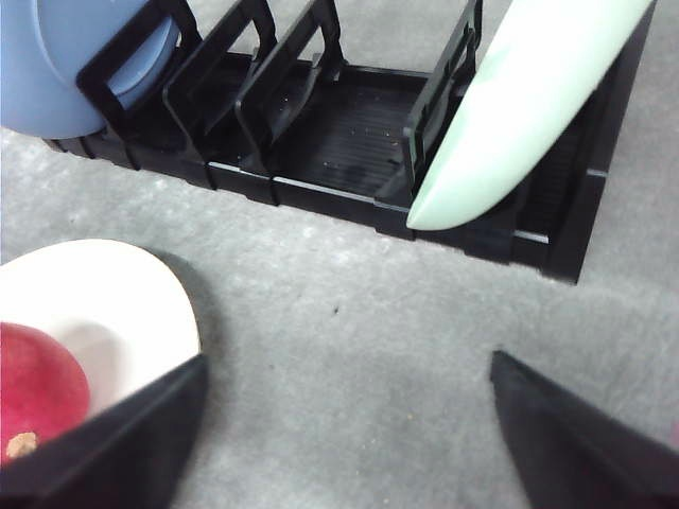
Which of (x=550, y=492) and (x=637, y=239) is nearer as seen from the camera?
(x=550, y=492)

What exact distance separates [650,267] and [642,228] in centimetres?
2.2

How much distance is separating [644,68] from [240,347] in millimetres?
291

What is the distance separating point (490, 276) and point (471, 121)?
12.4cm

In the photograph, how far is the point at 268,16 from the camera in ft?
1.049

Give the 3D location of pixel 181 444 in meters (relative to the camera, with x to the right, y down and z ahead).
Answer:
(-0.037, 0.042, 0.107)

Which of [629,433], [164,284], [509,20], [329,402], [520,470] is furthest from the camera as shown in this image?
[164,284]

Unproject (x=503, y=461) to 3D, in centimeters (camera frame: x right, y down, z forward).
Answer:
(6.4, 8.6, 19.8)

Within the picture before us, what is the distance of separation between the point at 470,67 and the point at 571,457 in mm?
248

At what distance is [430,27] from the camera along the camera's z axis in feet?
1.196

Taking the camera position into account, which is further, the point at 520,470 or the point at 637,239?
the point at 637,239

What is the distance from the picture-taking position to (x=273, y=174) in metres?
0.285

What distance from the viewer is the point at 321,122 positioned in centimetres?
32.5

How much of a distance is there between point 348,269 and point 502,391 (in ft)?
0.517

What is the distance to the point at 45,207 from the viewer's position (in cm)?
35.6

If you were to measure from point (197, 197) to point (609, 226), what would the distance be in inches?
9.77

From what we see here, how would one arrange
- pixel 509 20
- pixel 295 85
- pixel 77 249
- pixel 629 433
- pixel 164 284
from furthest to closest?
1. pixel 295 85
2. pixel 77 249
3. pixel 164 284
4. pixel 509 20
5. pixel 629 433

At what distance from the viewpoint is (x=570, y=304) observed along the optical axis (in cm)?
22.7

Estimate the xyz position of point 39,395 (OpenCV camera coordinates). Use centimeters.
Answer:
(-13.7, 6.3, 21.3)

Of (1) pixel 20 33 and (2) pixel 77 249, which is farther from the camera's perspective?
(2) pixel 77 249

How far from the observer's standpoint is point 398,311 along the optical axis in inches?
9.64

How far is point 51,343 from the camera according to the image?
237 mm

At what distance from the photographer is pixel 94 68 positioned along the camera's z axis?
0.989ft
